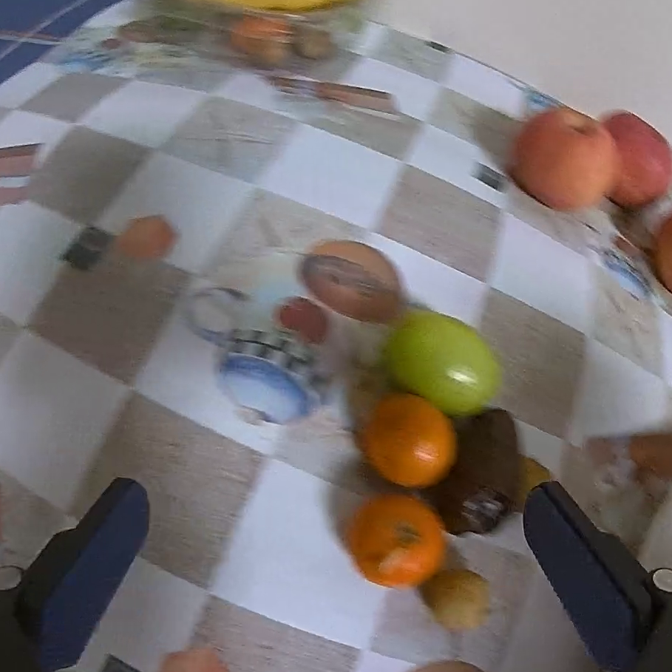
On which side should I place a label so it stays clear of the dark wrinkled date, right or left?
Left.

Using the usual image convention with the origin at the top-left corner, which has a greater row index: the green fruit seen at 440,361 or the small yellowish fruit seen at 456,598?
The small yellowish fruit.

